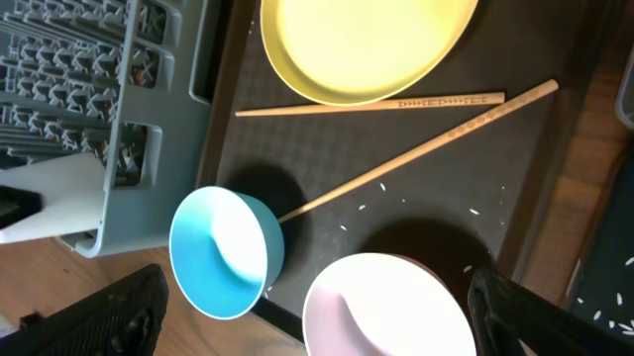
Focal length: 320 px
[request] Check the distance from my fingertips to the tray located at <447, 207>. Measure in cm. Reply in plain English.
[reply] approx 17.8 cm
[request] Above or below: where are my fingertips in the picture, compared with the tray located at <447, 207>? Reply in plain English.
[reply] The fingertips appear below the tray located at <447, 207> in the picture.
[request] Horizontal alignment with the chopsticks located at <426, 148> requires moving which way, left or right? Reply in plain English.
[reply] The chopsticks located at <426, 148>? right.
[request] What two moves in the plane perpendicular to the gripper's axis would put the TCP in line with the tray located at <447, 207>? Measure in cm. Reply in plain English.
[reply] You'd move 9.9 cm right and 5.0 cm down.
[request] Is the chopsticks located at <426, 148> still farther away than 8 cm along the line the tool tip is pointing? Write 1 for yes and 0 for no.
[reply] 1
